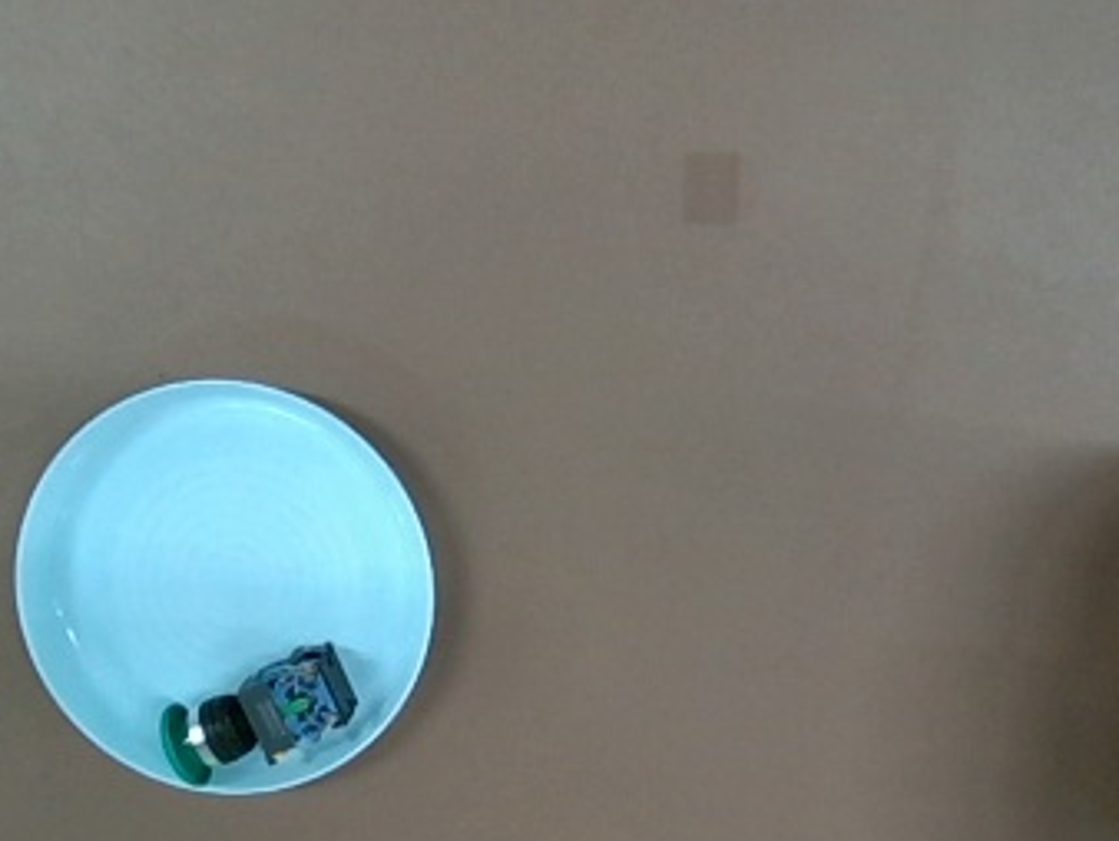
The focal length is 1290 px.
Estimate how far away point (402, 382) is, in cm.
56.3
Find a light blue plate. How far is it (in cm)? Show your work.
Pixel: (213, 528)
Edges: (18, 587), (432, 587)
Apparent size = 432 - 18 = 414 px
Actual size ≈ 18.4 cm
Distance from the camera = focal length · actual size / apparent size = 1290 · 18.4 / 414 = 57.3 cm
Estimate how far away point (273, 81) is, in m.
0.55
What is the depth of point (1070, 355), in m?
0.55
